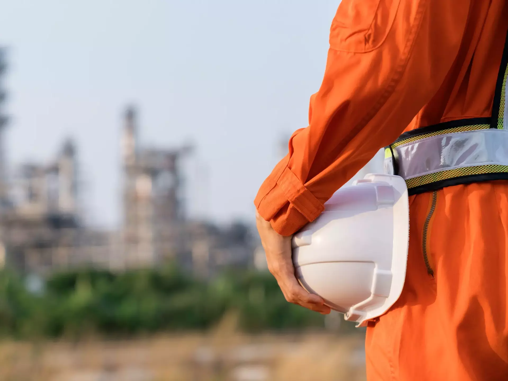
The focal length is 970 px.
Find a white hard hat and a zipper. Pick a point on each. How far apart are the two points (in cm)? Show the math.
White hard hat: pixel (357, 248), depth ≈ 163.0 cm
Zipper: pixel (426, 233), depth ≈ 159.1 cm
Gap in the image plane ≈ 11.0 cm
Depth gap = 163.0 - 159.1 = 3.9 cm
Distance = √(gap in the image plane² + depth gap²) = √(11.0² + 3.9²) = 11.7 cm
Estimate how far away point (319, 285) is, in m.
1.669
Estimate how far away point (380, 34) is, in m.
1.534
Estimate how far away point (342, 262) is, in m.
1.642
